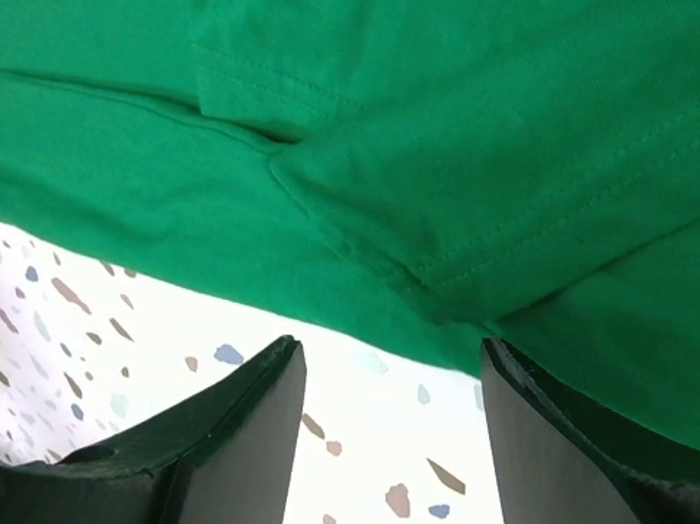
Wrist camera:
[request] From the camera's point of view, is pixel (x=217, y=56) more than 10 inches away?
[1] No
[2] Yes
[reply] [1] No
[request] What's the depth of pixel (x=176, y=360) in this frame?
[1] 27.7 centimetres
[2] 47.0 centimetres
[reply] [1] 27.7 centimetres
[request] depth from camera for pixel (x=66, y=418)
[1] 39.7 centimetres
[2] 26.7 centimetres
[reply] [1] 39.7 centimetres
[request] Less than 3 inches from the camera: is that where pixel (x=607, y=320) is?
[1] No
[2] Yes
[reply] [1] No
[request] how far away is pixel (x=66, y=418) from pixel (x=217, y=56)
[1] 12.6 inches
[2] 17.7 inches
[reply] [1] 12.6 inches
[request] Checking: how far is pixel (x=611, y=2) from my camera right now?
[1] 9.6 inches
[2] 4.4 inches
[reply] [2] 4.4 inches
